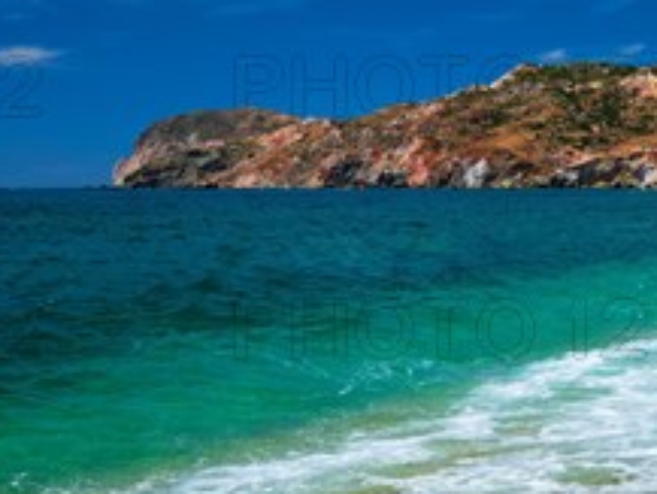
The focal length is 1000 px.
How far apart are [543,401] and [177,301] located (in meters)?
15.6

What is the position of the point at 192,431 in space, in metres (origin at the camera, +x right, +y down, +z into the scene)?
(-1.78, 2.53, 14.82)

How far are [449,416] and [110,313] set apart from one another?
14234 mm

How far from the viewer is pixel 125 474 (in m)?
12.9

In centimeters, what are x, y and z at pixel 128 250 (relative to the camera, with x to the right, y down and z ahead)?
(-876, 4, 4865)

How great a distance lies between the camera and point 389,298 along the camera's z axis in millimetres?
29218

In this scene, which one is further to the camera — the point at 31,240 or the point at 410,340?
the point at 31,240

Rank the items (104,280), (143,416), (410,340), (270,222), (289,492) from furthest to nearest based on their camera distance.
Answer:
(270,222) → (104,280) → (410,340) → (143,416) → (289,492)

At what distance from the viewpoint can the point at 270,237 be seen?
58.0 meters

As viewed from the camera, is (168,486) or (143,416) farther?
(143,416)

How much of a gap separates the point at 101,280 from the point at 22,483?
22.7 metres

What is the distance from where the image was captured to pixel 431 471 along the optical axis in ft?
38.4

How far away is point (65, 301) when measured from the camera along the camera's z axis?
29456mm

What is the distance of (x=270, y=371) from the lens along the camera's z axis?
1883 centimetres

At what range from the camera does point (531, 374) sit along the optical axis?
17517 millimetres

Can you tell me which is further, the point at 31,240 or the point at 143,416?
the point at 31,240

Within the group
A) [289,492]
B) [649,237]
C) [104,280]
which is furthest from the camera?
[649,237]

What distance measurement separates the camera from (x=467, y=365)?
741 inches

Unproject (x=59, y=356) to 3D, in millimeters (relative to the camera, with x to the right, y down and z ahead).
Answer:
(-5023, 2053, 21078)

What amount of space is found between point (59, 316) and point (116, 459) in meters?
13.4

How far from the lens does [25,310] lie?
27.7 metres

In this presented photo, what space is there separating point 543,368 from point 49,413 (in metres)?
8.08

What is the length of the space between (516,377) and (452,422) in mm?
3472
